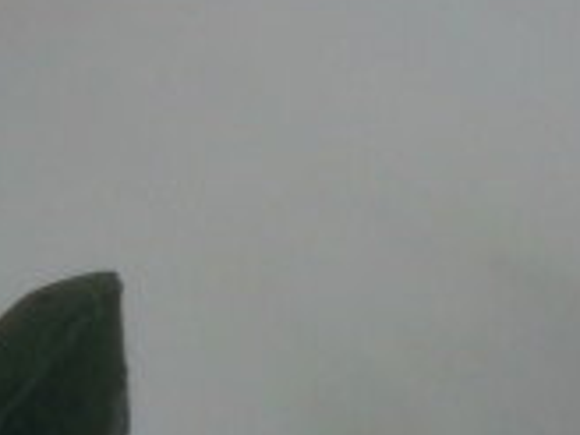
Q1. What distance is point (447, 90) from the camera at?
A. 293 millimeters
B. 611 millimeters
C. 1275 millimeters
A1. A

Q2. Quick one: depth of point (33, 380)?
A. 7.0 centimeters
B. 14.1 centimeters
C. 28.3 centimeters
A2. A

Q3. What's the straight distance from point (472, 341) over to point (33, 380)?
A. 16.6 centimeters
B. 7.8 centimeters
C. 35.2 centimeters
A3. A

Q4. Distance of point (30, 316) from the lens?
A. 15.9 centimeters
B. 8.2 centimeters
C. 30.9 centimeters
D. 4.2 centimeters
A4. B

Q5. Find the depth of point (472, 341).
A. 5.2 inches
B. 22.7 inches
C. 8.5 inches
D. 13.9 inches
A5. C

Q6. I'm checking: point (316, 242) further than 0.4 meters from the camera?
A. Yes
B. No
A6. B

